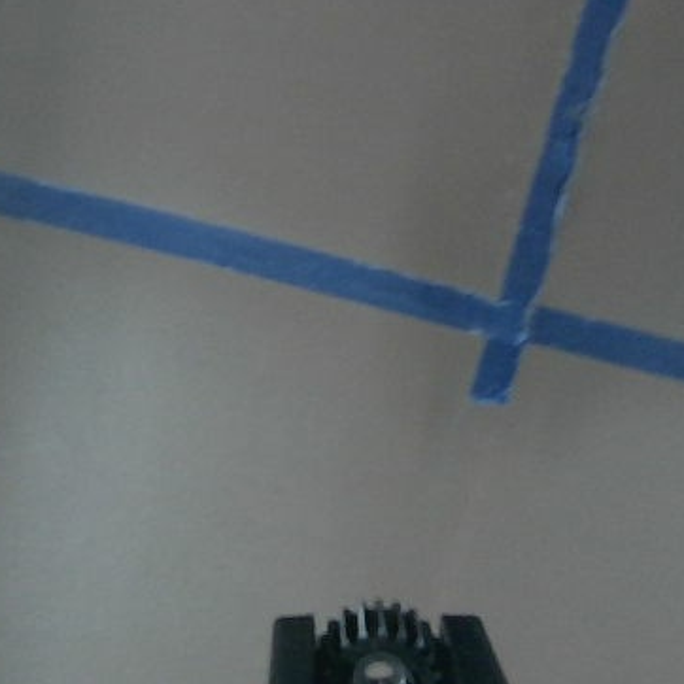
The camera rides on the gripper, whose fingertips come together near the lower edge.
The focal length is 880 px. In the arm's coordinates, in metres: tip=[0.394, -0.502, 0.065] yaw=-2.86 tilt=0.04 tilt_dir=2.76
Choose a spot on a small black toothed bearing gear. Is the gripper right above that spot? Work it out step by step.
Small black toothed bearing gear: pixel (376, 656)
Where the gripper would land: (376, 671)
Gap right in the picture ≈ -0.001 m
Gap up in the picture ≈ 0.009 m
Picture right, in the arm's axes = (cos(yaw), sin(yaw)) = (cos(-2.86), sin(-2.86)) = (-0.961, -0.278)
Picture up, in the arm's axes = (-sin(yaw), cos(yaw)) = (0.278, -0.961)
Move = gap right · picture right + gap up · picture up = -0.001 · (-0.961, -0.278) + 0.009 · (0.278, -0.961) = (0.003, -0.008) m
Target = tip + move = (0.394, -0.502) + (0.003, -0.008) = (0.397, -0.510) m
Length of the move = √(0.003² + (-0.008)²) = 0.009 m
Lined up (within 0.02 m)? 0.009 < 0.02, so yes
